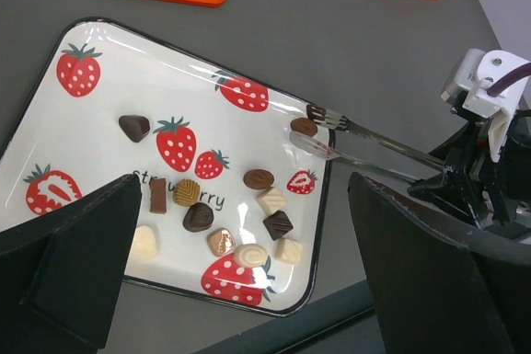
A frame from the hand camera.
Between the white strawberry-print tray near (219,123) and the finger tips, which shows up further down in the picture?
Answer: The finger tips.
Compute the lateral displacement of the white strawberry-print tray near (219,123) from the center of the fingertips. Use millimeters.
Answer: Left 29 millimetres.
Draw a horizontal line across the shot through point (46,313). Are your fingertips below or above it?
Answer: Above.
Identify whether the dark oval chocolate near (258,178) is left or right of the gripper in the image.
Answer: Right.
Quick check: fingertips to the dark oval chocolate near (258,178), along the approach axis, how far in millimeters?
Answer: 154 millimetres.
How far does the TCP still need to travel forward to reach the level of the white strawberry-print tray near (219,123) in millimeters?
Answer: 212 millimetres.
